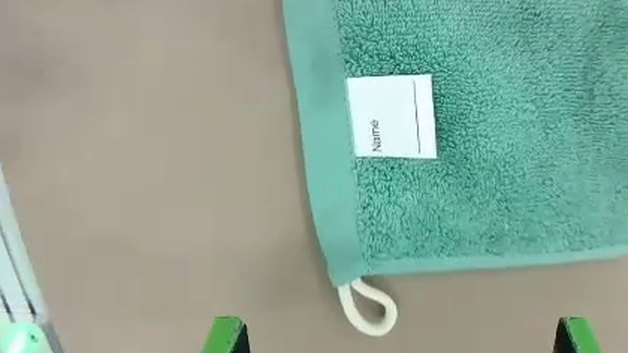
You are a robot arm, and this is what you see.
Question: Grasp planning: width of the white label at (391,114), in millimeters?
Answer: 31 millimeters

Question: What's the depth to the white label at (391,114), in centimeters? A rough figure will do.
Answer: 20 centimeters

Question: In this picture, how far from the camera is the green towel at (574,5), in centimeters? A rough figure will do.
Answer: 18 centimeters

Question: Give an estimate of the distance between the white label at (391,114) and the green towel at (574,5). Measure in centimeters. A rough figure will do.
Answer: 8 centimeters

